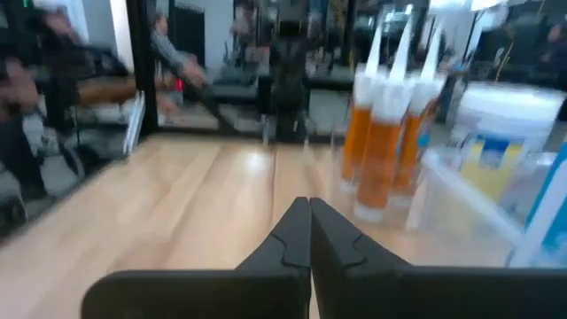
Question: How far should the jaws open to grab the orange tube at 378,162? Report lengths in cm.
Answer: About 4.3 centimetres.

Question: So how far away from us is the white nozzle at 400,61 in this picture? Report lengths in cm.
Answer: About 38.2 centimetres.

